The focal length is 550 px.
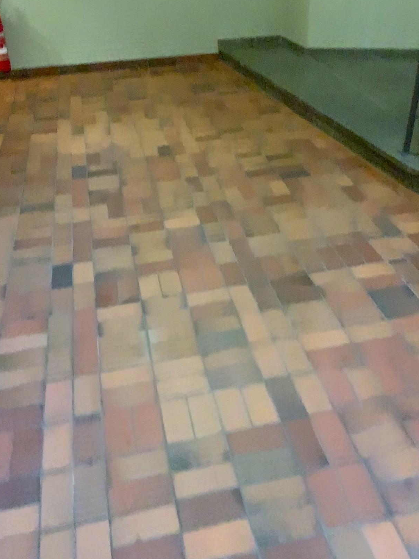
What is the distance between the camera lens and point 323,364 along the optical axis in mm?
2141

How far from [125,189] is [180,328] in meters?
1.34

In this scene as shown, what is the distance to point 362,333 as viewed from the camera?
2.27 m

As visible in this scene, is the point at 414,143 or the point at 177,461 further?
the point at 414,143

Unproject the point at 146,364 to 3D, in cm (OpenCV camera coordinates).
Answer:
(-25, 33, 218)

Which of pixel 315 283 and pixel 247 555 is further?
pixel 315 283

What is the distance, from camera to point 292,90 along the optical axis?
4.48 metres

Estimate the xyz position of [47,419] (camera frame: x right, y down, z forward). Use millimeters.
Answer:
(-568, 488, 1969)

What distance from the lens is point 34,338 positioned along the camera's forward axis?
7.60 feet

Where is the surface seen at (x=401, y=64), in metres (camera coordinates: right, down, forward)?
(1.63, -1.82, 4.61)

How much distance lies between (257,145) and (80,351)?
220 centimetres

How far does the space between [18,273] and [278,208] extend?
144cm

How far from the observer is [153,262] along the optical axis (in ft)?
8.99

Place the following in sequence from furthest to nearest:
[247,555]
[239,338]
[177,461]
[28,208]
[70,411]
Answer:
[28,208], [239,338], [70,411], [177,461], [247,555]

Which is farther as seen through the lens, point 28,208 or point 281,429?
point 28,208

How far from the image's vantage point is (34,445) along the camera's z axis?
1.88 metres

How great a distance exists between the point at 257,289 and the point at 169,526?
1.18m

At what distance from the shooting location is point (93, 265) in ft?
8.98

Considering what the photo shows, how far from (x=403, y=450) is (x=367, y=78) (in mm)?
3524

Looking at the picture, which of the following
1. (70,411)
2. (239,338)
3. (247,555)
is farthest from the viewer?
(239,338)

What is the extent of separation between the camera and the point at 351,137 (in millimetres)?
3806

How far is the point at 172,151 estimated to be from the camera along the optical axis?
12.6ft

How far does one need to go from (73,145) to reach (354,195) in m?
2.04
